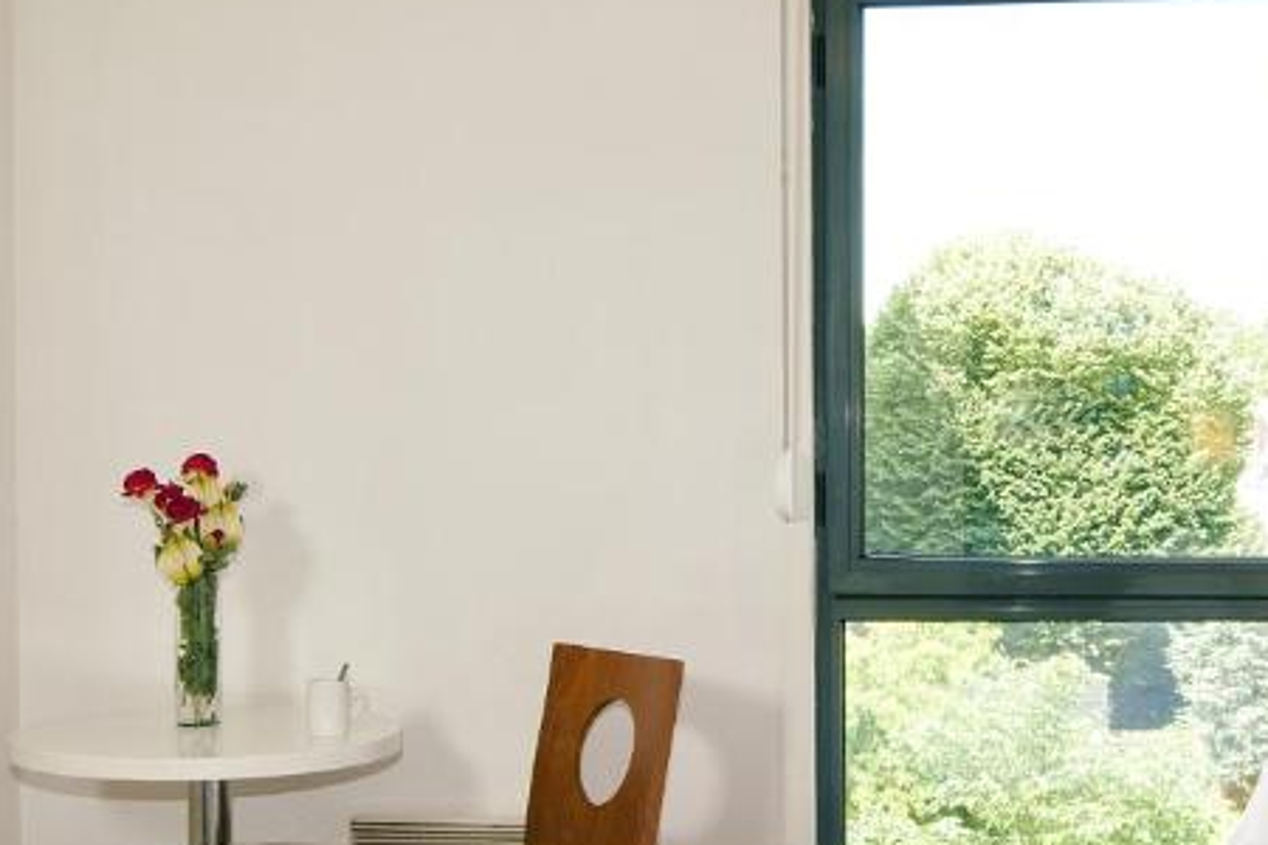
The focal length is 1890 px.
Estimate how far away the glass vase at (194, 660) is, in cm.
354.9
